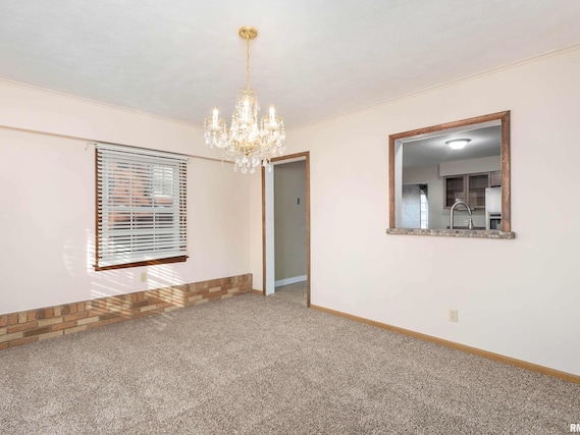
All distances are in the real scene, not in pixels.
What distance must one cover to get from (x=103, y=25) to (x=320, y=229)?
121 inches

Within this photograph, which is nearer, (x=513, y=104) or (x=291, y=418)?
(x=291, y=418)

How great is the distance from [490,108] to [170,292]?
13.5 ft

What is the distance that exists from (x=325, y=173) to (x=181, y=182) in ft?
6.47

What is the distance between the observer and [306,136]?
4341mm

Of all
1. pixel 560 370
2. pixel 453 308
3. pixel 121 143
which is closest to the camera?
pixel 560 370

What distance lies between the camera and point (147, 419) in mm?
1893

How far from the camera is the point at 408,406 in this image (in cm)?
208

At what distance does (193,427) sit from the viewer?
6.01 feet

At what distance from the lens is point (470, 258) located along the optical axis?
9.71 feet

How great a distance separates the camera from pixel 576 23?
216 centimetres

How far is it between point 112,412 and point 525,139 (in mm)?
3682

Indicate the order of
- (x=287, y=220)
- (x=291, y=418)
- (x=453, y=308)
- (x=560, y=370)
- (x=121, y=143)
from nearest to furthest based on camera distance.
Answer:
(x=291, y=418)
(x=560, y=370)
(x=453, y=308)
(x=121, y=143)
(x=287, y=220)

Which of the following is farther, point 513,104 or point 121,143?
point 121,143

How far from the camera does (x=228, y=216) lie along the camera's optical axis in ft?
15.9

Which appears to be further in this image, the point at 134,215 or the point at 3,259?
the point at 134,215

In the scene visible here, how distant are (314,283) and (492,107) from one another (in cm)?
277

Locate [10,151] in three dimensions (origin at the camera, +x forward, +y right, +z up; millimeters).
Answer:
(2930, -2723, 645)

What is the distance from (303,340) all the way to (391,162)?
83.1 inches

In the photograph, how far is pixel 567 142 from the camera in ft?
8.18

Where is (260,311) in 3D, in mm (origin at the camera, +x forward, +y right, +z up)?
(4131, -399, -1244)

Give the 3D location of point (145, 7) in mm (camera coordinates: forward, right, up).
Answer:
(1878, -889, 1286)

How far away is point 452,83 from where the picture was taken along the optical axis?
3033mm
